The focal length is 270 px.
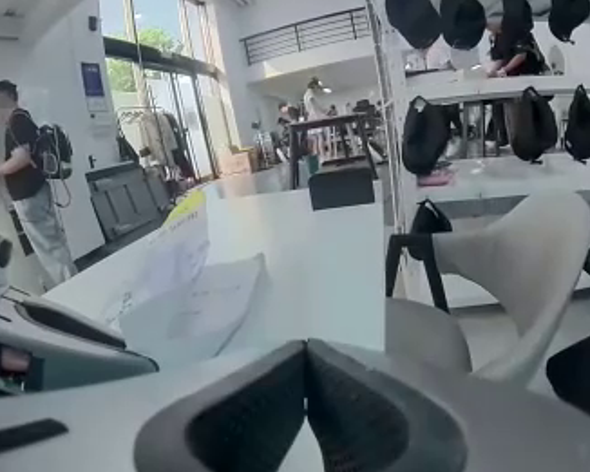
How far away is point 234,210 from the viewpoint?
2.441 ft

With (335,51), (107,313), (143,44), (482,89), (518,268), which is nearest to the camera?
(107,313)

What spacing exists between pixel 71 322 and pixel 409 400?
20.0 cm

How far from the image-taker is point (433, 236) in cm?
65.2

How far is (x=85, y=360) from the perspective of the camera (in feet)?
0.371

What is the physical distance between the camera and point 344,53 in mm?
4746

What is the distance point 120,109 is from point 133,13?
168.7 cm

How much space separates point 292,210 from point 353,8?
5.934 m

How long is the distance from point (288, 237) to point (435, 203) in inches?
25.94

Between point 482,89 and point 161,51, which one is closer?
point 482,89

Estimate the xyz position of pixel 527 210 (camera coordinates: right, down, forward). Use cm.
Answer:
(43.7, -3.9, 41.5)

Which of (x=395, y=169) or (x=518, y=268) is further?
(x=395, y=169)

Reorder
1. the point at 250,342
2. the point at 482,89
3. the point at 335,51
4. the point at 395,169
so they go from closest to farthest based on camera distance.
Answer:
the point at 250,342 < the point at 482,89 < the point at 395,169 < the point at 335,51

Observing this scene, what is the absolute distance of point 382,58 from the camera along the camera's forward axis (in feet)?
3.862

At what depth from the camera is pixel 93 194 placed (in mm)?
2313

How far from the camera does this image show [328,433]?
0.300ft

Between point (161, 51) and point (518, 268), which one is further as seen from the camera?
point (161, 51)

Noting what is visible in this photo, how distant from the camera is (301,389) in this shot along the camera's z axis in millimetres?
100

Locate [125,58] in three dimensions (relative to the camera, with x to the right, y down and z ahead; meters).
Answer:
(-2.448, -2.453, 3.080)

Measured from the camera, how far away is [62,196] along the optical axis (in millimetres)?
2017

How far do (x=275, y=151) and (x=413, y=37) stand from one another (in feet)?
15.875

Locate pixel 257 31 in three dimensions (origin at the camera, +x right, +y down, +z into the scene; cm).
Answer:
(-85.6, -440.6, 497.3)

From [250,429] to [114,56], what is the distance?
4.494 m
